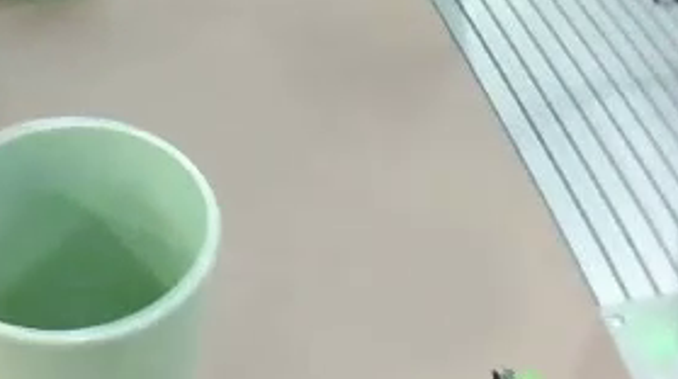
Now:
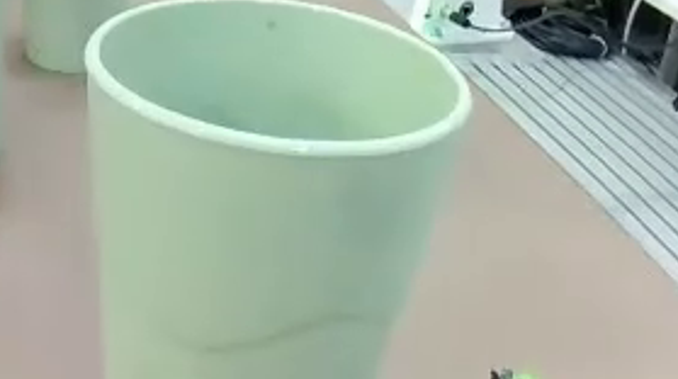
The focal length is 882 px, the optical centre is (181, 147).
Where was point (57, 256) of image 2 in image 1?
hidden
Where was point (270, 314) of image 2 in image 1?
out of view
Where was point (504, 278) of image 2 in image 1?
[398, 234]
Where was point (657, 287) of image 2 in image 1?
[549, 248]
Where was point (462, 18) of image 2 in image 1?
out of view
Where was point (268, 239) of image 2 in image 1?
out of view
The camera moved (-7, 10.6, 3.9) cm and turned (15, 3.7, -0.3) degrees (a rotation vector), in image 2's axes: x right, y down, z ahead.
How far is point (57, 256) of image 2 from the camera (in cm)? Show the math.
Same point in image 1: hidden, so can't triangulate
Estimated depth ~ 39.8 cm
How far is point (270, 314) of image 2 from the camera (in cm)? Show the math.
Same point in image 1: out of view, so can't triangulate
Estimated depth ~ 18.3 cm
